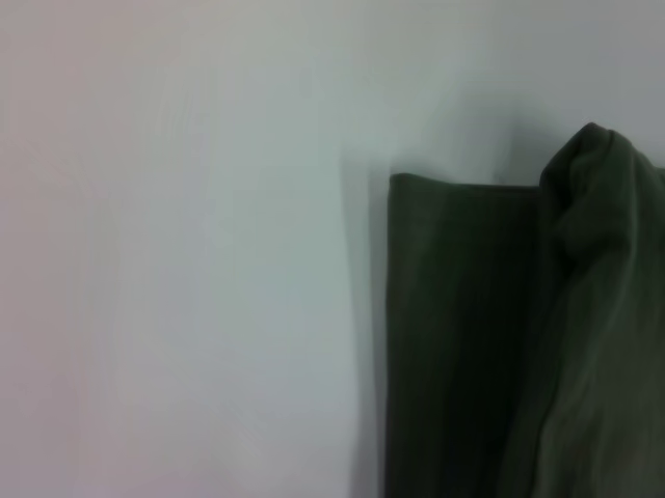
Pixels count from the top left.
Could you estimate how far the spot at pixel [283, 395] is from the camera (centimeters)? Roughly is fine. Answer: 18
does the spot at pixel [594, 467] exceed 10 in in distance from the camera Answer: no
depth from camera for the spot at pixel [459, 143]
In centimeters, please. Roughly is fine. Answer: 22
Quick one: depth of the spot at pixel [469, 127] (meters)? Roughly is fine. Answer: 0.22
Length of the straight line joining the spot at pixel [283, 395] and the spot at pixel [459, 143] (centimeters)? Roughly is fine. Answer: 10
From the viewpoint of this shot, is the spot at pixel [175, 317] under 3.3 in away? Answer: no
